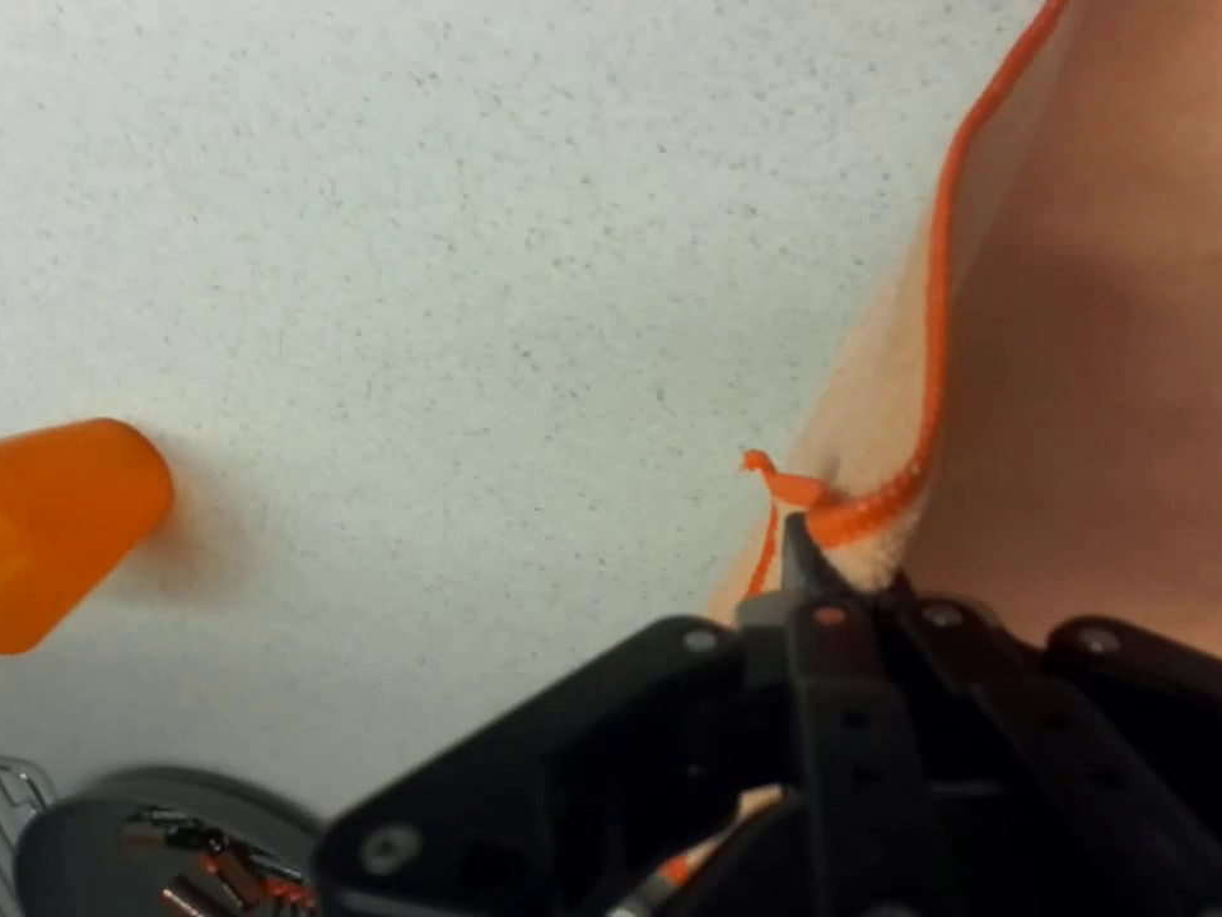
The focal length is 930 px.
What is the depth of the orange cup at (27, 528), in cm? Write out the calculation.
Real span ≈ 7.2 cm
Edge pixels: (1, 439), (57, 626)
Span in pixels = √((57 − 1)² + (626 − 439)²) = 195 px
Depth = focal length × real span / span in pixels = 930 × 7.2 / 195 = 34.3 cm
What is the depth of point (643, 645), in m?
0.119
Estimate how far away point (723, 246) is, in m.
0.293
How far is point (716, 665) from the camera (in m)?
0.116
